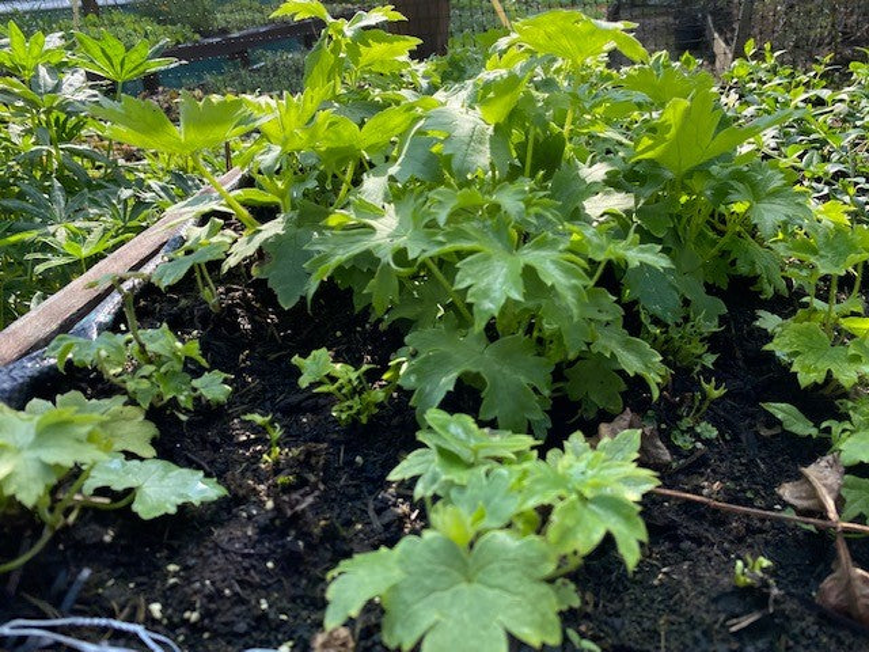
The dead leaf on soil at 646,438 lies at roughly 801 mm from the camera.
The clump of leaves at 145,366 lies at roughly 792 mm from the camera.
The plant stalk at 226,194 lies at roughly 878 mm from the camera.
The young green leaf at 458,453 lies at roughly 661 mm from the camera.
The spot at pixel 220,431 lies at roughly 809 mm from the camera.
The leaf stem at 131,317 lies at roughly 807 mm from the camera.
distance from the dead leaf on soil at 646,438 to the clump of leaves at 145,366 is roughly 346 mm
